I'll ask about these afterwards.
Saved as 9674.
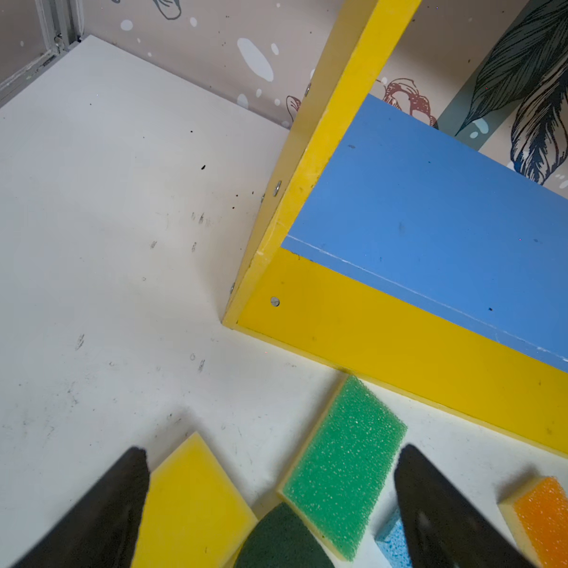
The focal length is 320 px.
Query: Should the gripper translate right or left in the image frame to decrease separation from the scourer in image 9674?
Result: left
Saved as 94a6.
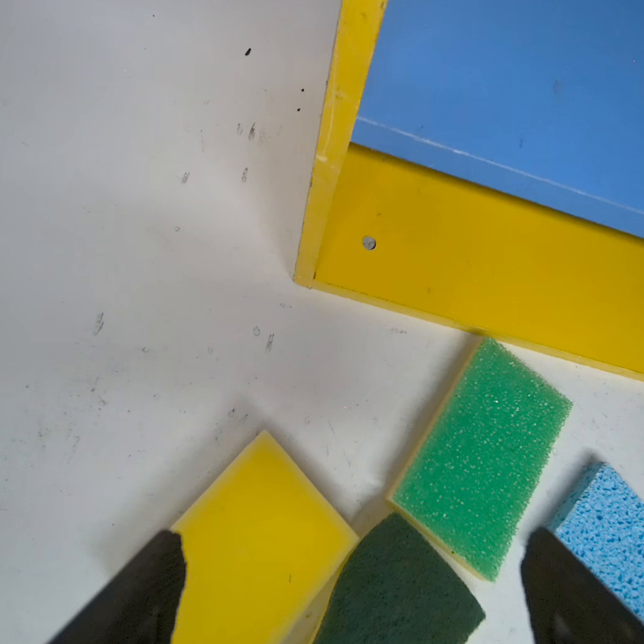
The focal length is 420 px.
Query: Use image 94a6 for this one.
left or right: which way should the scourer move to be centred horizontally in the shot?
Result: left
